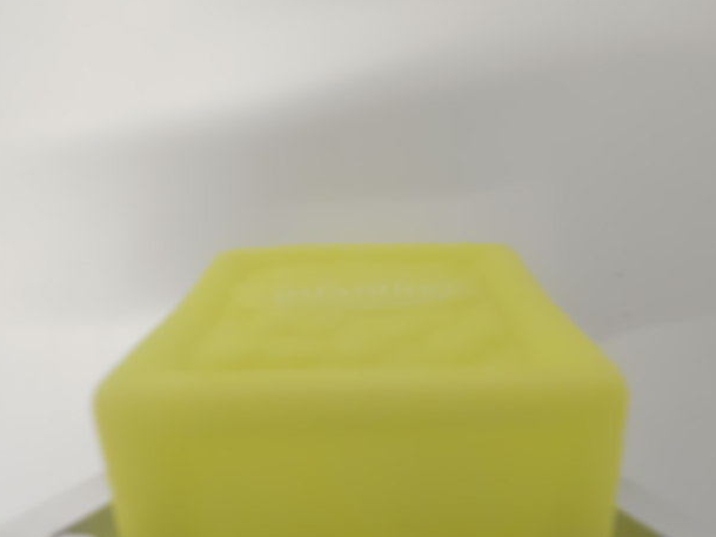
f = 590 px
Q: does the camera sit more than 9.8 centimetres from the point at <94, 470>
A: Yes
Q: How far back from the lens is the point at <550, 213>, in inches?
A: 5.8 inches
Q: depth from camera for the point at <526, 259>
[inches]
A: 5.9 inches
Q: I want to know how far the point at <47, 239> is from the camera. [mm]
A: 151 millimetres
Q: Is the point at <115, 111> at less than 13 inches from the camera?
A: Yes
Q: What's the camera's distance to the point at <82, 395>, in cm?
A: 16.4 centimetres
